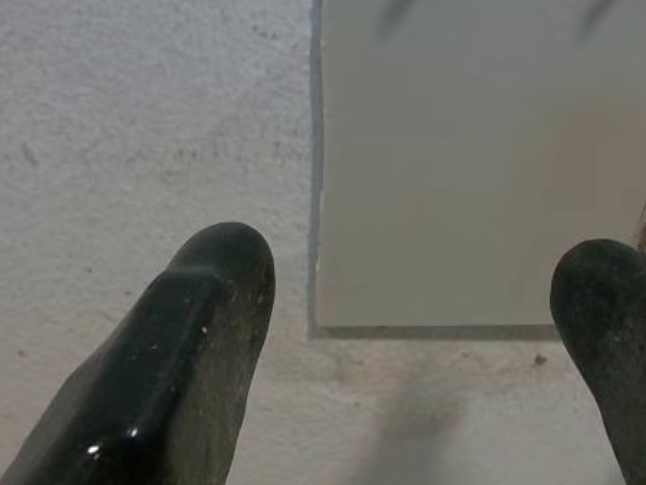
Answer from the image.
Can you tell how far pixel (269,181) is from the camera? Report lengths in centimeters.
About 21.2 centimeters

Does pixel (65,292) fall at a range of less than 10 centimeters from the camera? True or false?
False

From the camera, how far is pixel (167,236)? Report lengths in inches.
About 8.7 inches

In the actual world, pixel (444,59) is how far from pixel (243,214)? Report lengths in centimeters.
About 8.9 centimeters

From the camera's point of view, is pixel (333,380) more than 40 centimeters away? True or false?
False

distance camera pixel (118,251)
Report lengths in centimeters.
About 22.5 centimeters

